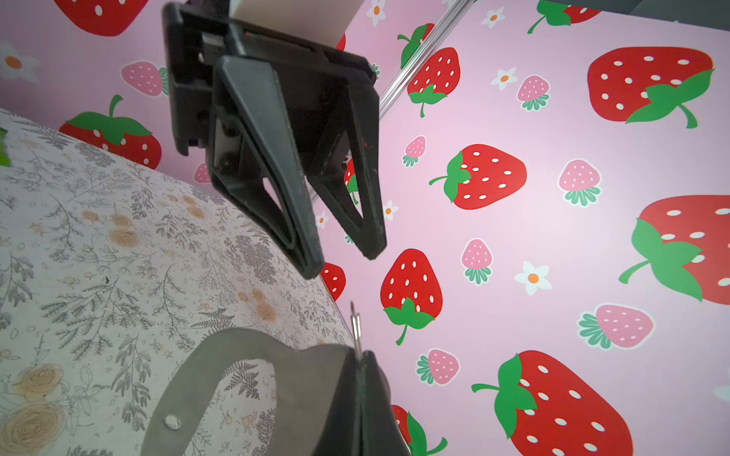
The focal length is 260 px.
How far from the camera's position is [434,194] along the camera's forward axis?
2.299 feet

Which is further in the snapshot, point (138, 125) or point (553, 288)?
point (138, 125)

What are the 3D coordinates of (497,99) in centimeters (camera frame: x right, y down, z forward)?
(36.3, -30.4, 67.7)

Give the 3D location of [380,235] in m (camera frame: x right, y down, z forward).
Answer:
(0.009, 0.006, 0.121)

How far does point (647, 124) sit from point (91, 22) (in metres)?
1.062

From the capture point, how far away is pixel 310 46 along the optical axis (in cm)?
12.8

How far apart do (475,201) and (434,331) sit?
1.018 ft

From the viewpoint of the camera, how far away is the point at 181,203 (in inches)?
22.83

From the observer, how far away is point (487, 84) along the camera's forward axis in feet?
2.316

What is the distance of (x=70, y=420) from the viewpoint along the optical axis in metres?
0.241

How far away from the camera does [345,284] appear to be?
0.779 metres

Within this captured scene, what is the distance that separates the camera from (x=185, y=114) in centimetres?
12.2

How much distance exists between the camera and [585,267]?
478 millimetres

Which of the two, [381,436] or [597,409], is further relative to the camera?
[597,409]

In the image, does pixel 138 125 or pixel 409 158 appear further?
pixel 409 158

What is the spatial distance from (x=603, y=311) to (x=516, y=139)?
380 millimetres

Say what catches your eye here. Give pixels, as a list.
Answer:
- taupe-grey strap keyring (303, 379)

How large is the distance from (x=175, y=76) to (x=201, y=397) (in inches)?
14.65
